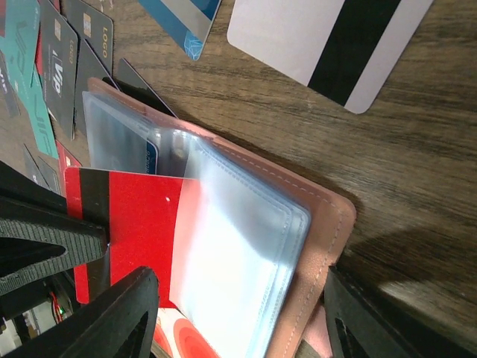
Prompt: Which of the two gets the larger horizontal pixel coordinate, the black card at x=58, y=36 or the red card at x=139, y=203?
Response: the red card

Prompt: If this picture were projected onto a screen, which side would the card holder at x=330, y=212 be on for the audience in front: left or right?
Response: right

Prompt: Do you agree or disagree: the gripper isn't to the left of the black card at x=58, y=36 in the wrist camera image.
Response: agree

